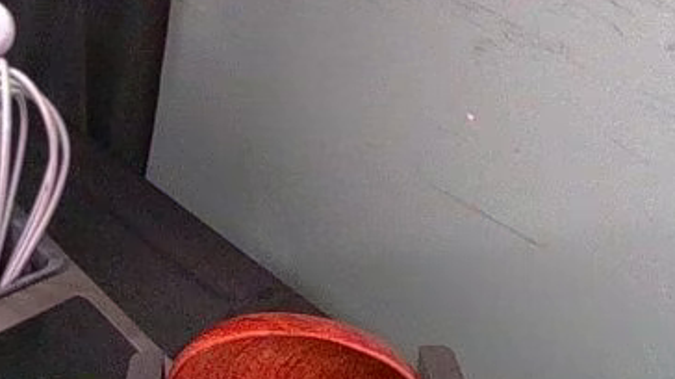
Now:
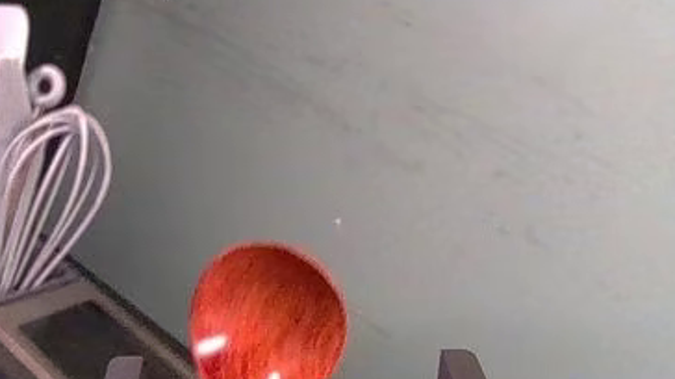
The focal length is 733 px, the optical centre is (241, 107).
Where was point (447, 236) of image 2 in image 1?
[605, 128]
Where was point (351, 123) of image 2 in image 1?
[476, 1]
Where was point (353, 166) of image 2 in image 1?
[482, 51]
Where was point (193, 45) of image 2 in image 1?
out of view
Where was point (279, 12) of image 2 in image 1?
out of view
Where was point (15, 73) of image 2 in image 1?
out of view
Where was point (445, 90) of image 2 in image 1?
out of view
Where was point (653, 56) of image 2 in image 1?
out of view
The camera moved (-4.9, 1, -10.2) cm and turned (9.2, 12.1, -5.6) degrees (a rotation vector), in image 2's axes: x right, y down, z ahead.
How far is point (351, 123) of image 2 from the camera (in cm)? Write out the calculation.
Match in image 1: (476, 1)
Lens distortion: small
Corrected for the turn = (476, 1) rotated by (-9.2, -12.1, 5.6) degrees = (316, 137)
Shift in x = 316 − 351 = -35 px
Pixels from centre = 316 − 241 = 75 px
Depth = (focal length × move right − pixels from centre × move ahead) / shift = (733 × (-4.9) − 75 × (-10.2)) / (-35) = (-3591.7 − (-765)) / (-35) = -2826.7 / (-35) = 80.8 cm
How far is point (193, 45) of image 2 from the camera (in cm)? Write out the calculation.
Match in image 1: out of view, so can't triangulate
Depth ≈ 91.2 cm
